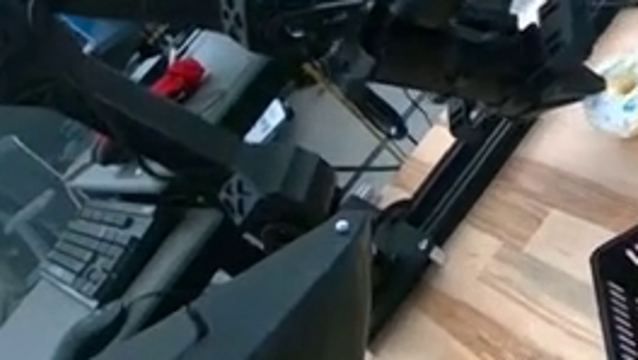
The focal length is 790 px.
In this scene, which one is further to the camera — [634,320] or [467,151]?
[467,151]

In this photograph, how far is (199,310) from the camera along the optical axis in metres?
0.080

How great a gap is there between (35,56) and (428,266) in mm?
362

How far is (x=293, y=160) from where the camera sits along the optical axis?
2.236ft

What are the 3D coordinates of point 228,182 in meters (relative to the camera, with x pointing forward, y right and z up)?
(0.677, -0.070, -0.001)

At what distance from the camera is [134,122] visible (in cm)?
65.8

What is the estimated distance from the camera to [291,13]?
0.531 metres

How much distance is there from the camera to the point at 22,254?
193.6cm

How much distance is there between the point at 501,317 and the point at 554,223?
8.7 cm

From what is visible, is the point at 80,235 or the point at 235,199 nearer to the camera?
the point at 235,199

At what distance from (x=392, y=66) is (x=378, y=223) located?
239 millimetres

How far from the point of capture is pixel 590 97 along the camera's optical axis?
25.18 inches

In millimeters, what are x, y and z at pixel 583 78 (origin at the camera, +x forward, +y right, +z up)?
(588, 206, 78)

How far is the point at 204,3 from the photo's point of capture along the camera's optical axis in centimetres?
56.3

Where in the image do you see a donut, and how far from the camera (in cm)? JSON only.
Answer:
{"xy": [631, 97], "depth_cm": 60.1}

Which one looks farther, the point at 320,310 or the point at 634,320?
the point at 634,320

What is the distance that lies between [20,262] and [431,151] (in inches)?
52.62

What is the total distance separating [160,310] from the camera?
105.3cm
